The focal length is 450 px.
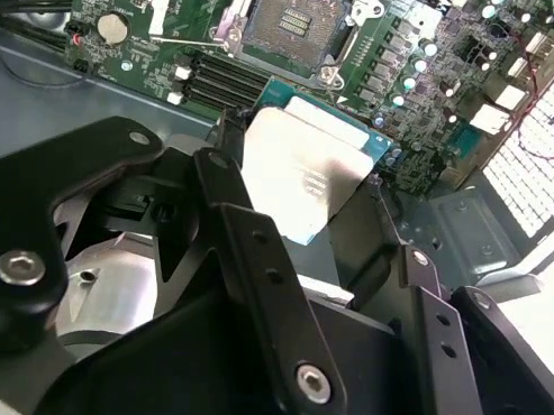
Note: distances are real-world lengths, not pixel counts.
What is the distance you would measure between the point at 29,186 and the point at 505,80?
12.32 inches

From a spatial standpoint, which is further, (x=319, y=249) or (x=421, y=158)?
(x=421, y=158)

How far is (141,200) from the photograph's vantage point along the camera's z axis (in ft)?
0.339

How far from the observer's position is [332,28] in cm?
29.8

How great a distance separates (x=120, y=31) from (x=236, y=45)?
3.12 inches

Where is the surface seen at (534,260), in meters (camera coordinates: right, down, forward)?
(0.140, 0.029, 0.247)

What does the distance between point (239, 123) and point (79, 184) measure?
6.3 centimetres

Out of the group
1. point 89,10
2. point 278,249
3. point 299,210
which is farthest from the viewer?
point 89,10

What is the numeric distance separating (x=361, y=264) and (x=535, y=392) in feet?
0.178

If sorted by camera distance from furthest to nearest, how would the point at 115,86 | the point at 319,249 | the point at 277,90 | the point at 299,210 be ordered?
1. the point at 115,86
2. the point at 319,249
3. the point at 299,210
4. the point at 277,90

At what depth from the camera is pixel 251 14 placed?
29.1 centimetres

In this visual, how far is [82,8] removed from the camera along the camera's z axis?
29.1cm

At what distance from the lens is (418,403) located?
0.075m

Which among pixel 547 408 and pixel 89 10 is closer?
pixel 547 408

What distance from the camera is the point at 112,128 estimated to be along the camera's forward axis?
0.102 meters

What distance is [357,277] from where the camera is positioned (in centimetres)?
13.4

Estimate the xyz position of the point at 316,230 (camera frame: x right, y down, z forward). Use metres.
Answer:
(0.014, 0.008, 0.163)

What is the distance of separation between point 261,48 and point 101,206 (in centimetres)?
23.4

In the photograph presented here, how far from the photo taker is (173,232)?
109mm

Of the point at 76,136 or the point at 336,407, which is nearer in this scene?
the point at 336,407

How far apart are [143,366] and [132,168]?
0.162 ft

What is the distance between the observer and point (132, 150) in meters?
0.099

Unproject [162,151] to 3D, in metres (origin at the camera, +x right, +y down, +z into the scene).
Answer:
(-0.028, -0.014, 0.107)
